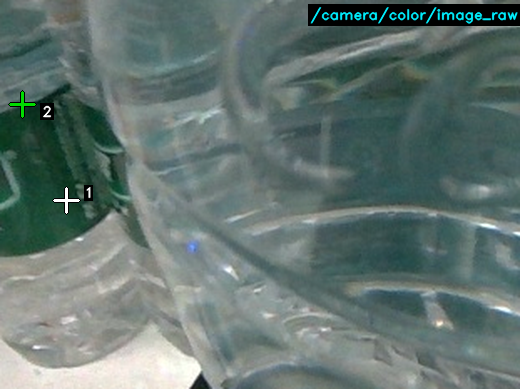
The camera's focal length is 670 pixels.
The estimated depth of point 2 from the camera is 8.6 in.
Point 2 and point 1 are 1.5 in apart.
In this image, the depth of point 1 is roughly 9.4 in.
